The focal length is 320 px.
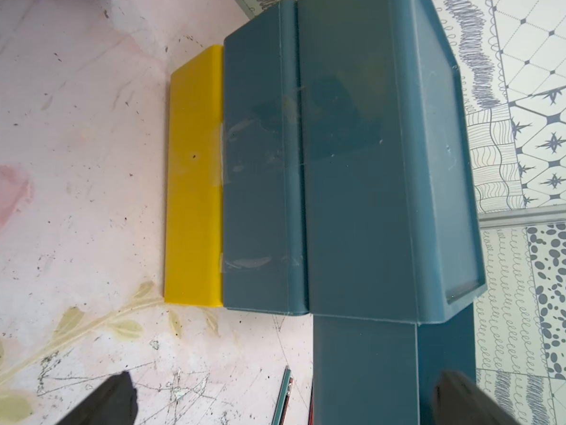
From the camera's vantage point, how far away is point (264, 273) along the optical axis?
20.8 centimetres

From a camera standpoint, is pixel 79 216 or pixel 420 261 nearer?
pixel 420 261

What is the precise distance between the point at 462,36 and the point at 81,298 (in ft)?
1.734

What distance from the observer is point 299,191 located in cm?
20.1

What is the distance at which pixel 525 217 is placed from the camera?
783 millimetres

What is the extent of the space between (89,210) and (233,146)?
120 millimetres

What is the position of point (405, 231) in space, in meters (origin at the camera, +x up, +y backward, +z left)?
(-0.009, -0.157, -0.060)

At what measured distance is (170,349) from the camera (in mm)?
284

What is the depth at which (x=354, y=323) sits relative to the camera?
0.564ft

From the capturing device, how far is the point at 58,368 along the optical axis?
8.60 inches

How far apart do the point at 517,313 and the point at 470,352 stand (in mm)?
587

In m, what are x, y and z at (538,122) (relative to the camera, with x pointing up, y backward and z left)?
(0.146, -0.549, -0.441)

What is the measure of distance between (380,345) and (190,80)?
245 millimetres

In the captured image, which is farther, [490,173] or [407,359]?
[490,173]

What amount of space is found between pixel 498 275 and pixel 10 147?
934 millimetres

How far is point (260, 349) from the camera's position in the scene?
0.372m

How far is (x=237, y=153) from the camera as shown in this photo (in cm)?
23.7

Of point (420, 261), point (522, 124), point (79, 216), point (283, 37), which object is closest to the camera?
point (420, 261)

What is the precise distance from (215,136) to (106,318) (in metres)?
0.155

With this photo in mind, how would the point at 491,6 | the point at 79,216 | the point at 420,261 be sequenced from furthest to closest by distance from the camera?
1. the point at 491,6
2. the point at 79,216
3. the point at 420,261

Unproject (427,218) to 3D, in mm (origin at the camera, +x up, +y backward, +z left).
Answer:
(-3, -155, -70)

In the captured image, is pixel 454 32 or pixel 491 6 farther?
pixel 454 32

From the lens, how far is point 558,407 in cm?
63.7
